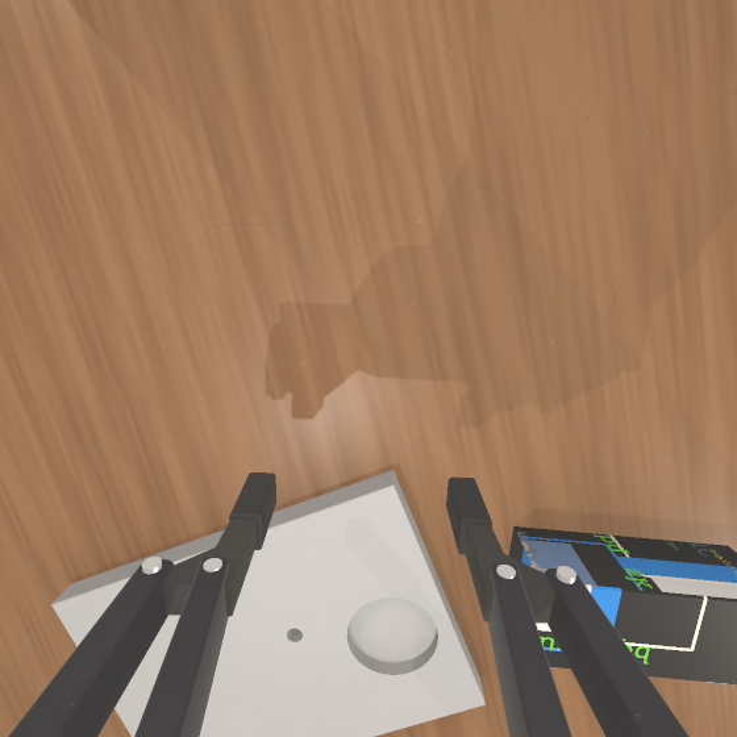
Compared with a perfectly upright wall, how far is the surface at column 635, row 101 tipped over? 90 deg.
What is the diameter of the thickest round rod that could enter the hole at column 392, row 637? 0.042 metres.
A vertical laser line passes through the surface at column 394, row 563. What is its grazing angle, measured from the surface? 90 deg.
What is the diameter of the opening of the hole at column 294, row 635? 0.007 metres.
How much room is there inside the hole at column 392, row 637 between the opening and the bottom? 0.007 metres.
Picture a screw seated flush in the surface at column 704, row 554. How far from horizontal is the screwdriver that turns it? 0 deg.
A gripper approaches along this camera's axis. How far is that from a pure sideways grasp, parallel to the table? 77 deg.
